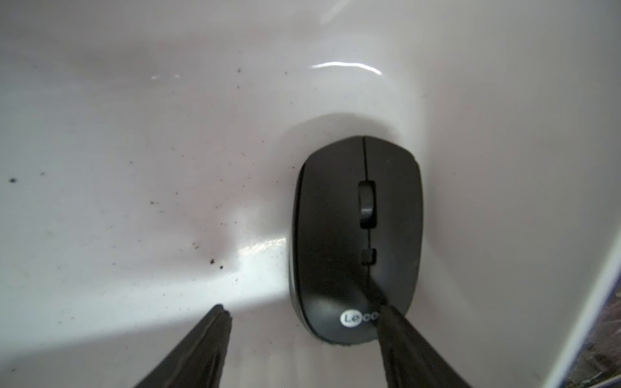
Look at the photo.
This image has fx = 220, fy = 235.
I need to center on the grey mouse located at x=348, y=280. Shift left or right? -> Right
